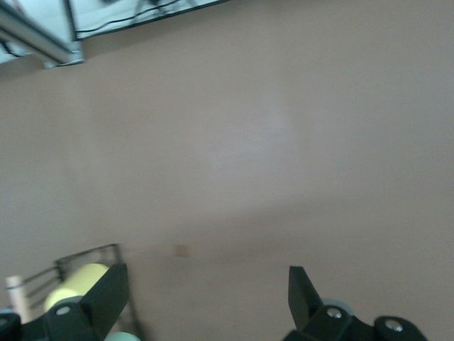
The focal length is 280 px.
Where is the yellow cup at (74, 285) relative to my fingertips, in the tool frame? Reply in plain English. In the end effector's own frame, reaching the yellow cup at (74, 285) takes a move of 0.229 m left, 0.148 m down and 0.250 m forward.
